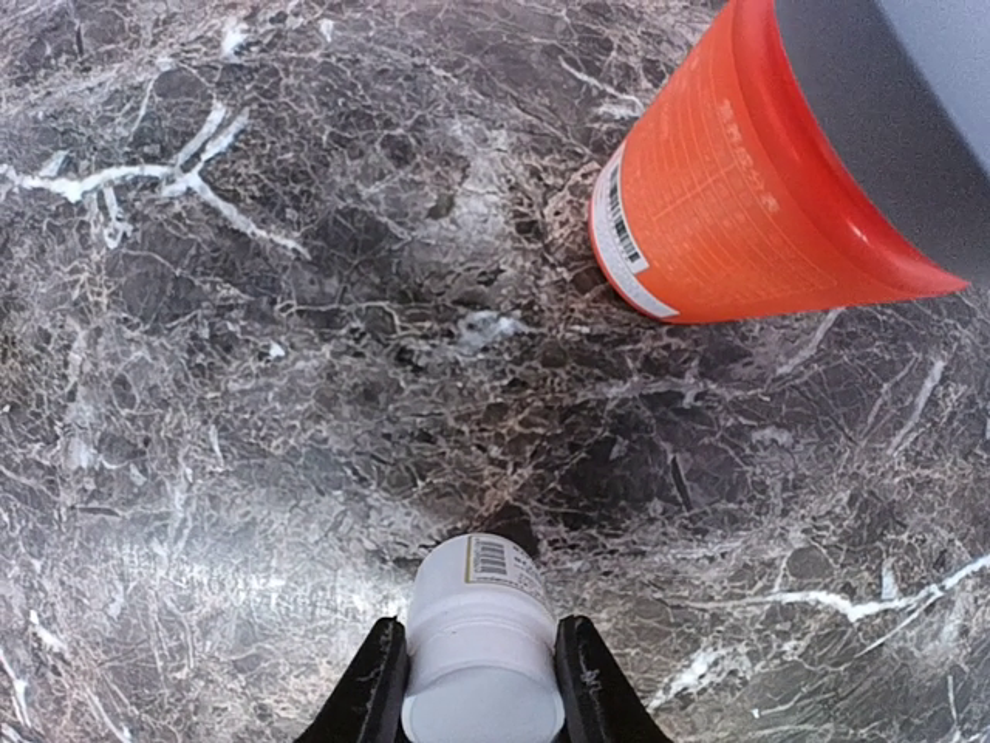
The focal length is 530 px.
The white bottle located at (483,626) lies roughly 11 millimetres from the fingertips.
